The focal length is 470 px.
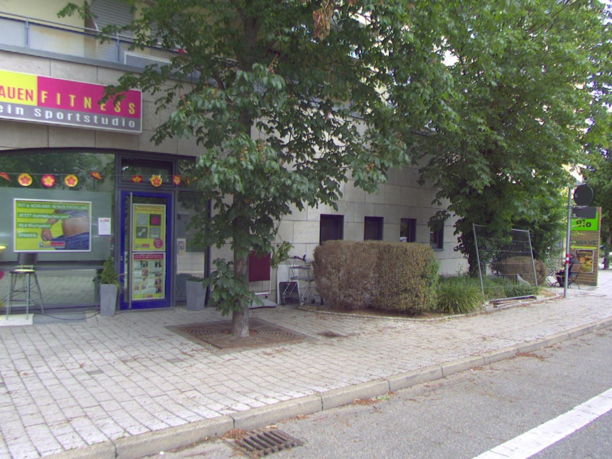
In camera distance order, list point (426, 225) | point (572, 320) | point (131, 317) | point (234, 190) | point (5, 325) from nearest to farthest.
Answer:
point (234, 190) < point (5, 325) < point (131, 317) < point (572, 320) < point (426, 225)

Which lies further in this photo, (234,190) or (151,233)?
(151,233)

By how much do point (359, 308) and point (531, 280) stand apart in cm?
772

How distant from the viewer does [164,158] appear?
8975 mm

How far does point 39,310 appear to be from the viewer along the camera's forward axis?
25.7 ft

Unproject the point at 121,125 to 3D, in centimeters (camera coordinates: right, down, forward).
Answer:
(-326, -177, 816)

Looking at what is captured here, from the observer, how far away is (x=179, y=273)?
9.27 metres

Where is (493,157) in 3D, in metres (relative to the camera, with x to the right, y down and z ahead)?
(4.16, -1.54, 10.77)

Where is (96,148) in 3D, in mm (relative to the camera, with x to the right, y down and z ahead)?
(-3772, -1404, 8283)

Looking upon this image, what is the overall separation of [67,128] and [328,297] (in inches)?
225

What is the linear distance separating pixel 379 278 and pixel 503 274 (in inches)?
268

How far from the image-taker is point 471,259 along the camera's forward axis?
12.8m

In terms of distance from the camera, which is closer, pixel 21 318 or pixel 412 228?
pixel 21 318

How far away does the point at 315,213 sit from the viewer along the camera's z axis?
1102 centimetres

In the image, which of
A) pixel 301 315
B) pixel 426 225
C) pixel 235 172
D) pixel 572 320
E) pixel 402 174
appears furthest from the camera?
pixel 426 225

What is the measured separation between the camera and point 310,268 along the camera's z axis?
35.8ft

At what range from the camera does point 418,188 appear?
1372cm

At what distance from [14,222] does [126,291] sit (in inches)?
86.5

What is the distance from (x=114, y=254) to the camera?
847cm

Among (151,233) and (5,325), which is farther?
(151,233)

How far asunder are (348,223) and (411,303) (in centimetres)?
305

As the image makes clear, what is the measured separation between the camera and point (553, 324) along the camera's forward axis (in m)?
9.37

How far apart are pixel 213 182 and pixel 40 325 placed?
3972mm
